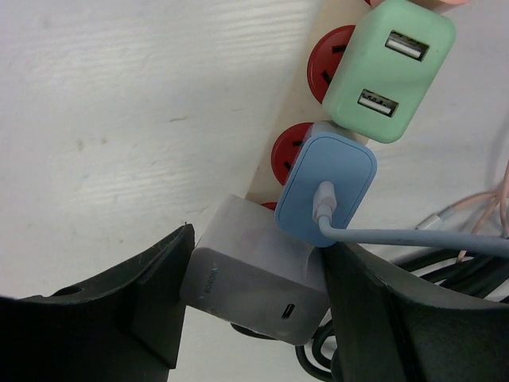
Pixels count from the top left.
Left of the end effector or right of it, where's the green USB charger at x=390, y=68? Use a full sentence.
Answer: With respect to the fingers, the green USB charger at x=390, y=68 is located on the right.
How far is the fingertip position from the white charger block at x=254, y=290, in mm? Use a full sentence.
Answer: The white charger block at x=254, y=290 is located 38 millimeters from the end effector's fingertips.
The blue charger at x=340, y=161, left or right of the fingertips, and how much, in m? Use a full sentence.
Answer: Relative to the jaws, the side-to-side position of the blue charger at x=340, y=161 is 0.030 meters to the right.
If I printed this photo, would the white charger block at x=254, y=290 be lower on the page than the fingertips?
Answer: Yes.
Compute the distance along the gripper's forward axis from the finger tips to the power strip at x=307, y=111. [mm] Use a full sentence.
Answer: The approach-axis offset between the TCP and the power strip at x=307, y=111 is 67 millimeters.
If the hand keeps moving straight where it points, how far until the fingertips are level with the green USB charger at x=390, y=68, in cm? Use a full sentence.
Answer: To be level with the green USB charger at x=390, y=68, the gripper must still advance 2.0 centimeters.
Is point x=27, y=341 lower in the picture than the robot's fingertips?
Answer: Yes.
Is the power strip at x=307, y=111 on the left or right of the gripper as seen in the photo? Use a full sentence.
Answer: To center on the power strip at x=307, y=111, the arm must translate right.
